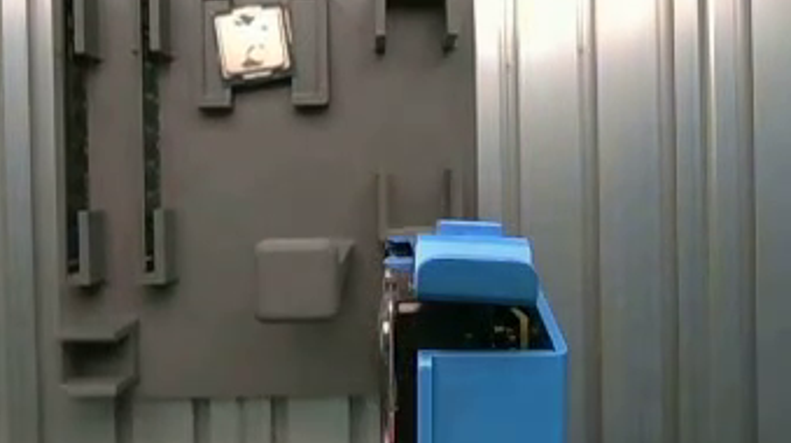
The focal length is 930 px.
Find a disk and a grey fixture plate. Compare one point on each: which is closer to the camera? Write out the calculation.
Disk: pixel (486, 409), depth ≈ 11.8 cm
Grey fixture plate: pixel (264, 176), depth ≈ 45.6 cm
Depths: 11.8 < 45.6
Closer: disk
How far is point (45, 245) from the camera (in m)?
0.47
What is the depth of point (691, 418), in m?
0.47
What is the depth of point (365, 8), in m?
0.46
